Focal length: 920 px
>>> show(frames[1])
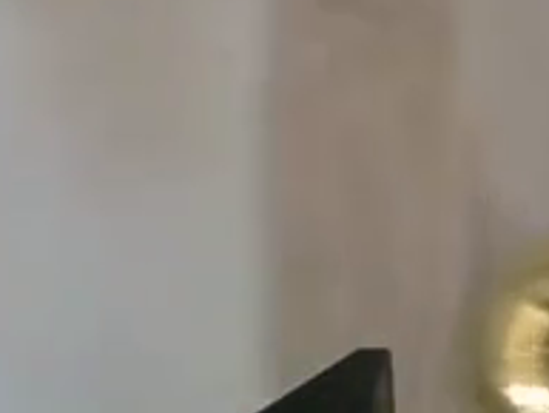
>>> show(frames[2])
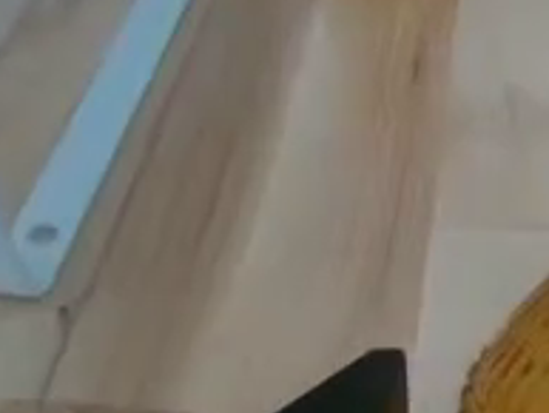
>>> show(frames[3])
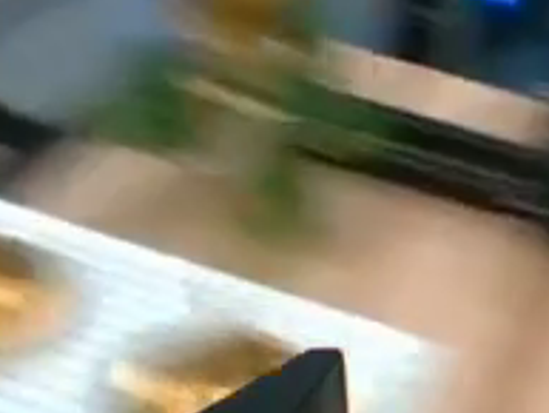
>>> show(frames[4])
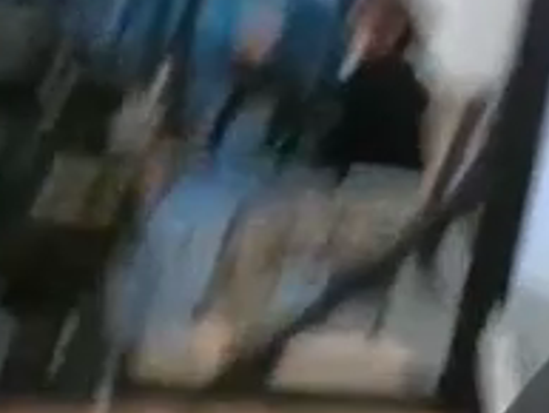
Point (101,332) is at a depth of 75.1 cm.
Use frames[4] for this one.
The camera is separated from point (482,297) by 76.3 cm.
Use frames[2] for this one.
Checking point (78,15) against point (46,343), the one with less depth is point (46,343).
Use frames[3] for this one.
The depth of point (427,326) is 55.3 cm.
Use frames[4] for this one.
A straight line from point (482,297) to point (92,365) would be 30.8 cm long.
